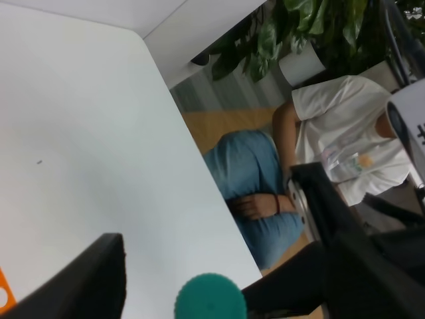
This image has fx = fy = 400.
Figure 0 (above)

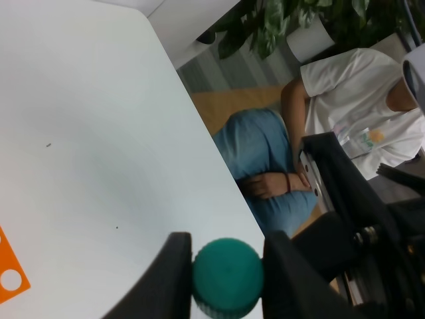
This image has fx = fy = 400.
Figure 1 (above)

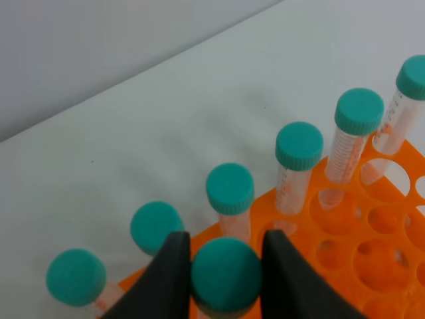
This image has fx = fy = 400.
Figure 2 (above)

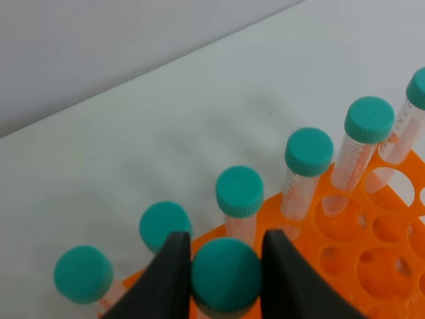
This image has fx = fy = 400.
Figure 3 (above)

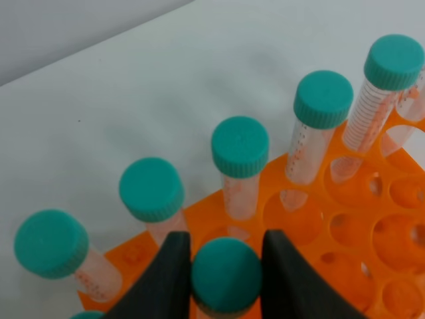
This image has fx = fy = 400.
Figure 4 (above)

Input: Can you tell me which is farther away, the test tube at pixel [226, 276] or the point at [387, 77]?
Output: point at [387, 77]
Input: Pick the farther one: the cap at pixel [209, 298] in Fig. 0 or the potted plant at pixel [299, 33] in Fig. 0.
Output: potted plant
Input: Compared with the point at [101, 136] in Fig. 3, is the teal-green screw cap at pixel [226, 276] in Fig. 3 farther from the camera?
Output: No.
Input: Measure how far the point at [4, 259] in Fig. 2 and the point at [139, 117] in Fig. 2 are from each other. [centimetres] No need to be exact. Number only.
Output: 15
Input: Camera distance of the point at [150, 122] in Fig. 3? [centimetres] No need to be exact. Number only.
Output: 35
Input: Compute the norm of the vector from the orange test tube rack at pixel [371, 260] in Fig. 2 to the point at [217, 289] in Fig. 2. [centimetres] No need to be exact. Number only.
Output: 17
